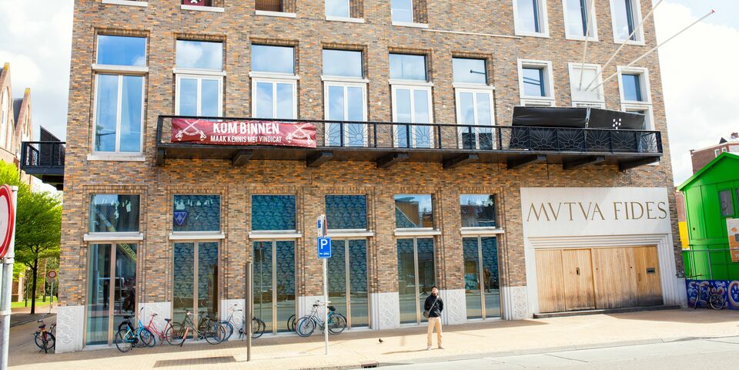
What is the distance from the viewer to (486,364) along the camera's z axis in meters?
11.6

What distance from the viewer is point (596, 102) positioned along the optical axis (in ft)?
70.6

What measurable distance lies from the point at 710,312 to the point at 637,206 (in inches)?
176

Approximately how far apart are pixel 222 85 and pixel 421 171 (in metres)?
7.22

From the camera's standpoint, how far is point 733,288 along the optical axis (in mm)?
20031

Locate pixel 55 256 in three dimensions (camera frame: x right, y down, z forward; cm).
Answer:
(-1913, 433, 3366)

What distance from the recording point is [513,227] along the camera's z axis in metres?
19.8

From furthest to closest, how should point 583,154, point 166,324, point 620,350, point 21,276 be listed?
point 21,276
point 583,154
point 166,324
point 620,350

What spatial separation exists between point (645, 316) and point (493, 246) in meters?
5.62

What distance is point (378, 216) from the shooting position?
18.5 m

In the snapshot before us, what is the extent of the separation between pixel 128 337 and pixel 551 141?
14.9 metres

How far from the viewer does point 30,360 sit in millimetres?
14211

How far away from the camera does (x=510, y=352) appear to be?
12969 millimetres

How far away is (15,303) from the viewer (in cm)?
4769

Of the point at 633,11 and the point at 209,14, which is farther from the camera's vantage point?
the point at 633,11

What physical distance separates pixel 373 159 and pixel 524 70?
7.33 m

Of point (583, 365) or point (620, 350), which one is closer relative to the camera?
point (583, 365)

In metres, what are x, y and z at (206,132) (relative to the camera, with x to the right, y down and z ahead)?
(-4.73, -1.51, 16.06)

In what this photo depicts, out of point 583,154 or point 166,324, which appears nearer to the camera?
point 166,324

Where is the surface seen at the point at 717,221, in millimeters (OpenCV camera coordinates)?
(14099, 1480, 22391)

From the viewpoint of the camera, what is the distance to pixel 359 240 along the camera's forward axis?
18391 mm

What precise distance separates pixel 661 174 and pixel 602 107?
144 inches

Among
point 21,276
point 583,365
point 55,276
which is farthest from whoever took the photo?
point 21,276
